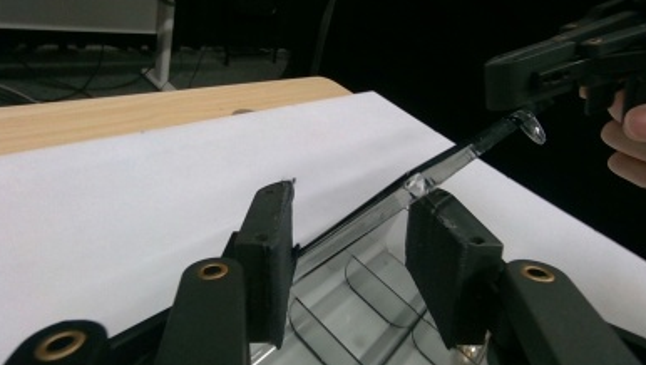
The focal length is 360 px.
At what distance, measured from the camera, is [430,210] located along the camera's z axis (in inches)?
3.33

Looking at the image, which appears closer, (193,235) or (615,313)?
(193,235)

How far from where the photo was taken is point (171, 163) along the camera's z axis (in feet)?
0.99

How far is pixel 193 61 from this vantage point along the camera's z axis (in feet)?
6.88

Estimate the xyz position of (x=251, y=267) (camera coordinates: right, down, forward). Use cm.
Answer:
(-1.4, 1.7, 7.1)

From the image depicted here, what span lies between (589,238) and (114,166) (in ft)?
1.74

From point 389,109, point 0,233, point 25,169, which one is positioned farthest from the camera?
point 389,109

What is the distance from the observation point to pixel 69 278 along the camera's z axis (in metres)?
0.20

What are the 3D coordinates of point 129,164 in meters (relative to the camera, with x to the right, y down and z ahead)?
(-0.152, -0.014, 0.284)

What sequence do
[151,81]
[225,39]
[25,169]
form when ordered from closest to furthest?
[25,169] → [151,81] → [225,39]

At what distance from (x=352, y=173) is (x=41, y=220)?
10.45 inches

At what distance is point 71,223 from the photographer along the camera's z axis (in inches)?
8.88

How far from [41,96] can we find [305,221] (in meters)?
1.59

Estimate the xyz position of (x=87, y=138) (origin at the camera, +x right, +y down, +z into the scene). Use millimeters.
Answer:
(-212, -40, 324)

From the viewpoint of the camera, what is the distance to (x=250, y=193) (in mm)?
305

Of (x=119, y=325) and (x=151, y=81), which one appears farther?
(x=151, y=81)

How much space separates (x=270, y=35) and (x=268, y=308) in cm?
258.1

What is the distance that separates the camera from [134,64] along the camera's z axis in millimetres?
1830

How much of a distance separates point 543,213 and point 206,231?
1.370ft

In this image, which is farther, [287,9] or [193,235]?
[287,9]

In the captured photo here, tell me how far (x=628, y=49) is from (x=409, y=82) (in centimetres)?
104.9

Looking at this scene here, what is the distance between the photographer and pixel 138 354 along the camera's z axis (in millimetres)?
57

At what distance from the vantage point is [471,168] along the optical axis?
0.50m
